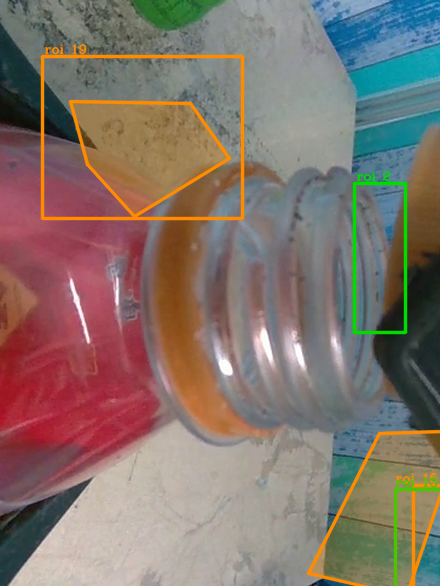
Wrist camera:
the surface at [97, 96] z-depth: 30.6 centimeters
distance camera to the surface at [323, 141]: 62.4 centimeters
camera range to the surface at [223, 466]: 40.1 centimeters
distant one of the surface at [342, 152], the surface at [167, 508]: the surface at [342, 152]
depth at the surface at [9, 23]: 25.7 centimeters
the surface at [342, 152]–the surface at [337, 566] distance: 58.0 centimeters
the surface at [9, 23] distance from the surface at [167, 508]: 32.2 centimeters
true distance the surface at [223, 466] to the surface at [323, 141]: 43.5 centimeters
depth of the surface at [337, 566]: 62.2 centimeters
